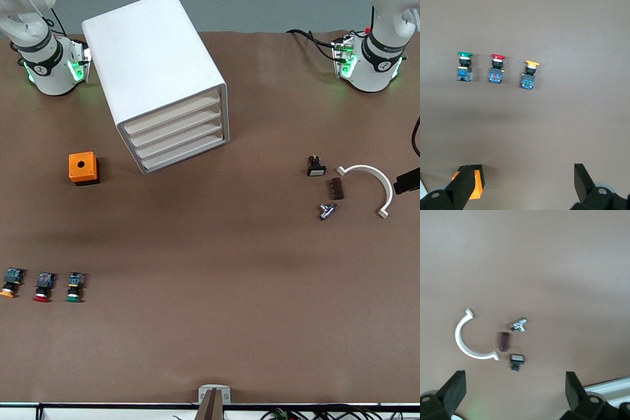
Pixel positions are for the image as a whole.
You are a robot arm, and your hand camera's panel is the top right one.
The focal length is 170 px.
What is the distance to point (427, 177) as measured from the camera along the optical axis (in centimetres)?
57.5

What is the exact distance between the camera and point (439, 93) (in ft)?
1.699

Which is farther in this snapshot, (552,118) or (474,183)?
(552,118)

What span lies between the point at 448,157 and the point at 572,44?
52.2 centimetres

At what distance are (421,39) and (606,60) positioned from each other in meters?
0.532

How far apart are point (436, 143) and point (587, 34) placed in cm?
56.7

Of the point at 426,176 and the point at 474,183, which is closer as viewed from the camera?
the point at 474,183

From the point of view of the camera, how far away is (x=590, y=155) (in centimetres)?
55.2

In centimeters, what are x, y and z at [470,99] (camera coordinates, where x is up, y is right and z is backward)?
(1.8, -16.1, -51.9)

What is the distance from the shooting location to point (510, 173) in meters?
0.570

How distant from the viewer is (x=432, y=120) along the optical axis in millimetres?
535

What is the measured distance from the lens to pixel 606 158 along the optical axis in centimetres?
55.2

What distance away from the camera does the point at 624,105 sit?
51.4cm

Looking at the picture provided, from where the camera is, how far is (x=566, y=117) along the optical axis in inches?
20.69

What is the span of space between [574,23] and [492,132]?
1.330ft

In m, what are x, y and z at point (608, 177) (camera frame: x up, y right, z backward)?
(-0.253, 0.291, -0.568)

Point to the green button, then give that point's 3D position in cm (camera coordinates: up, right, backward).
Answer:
(464, 66), at (10.4, -16.5, -46.9)
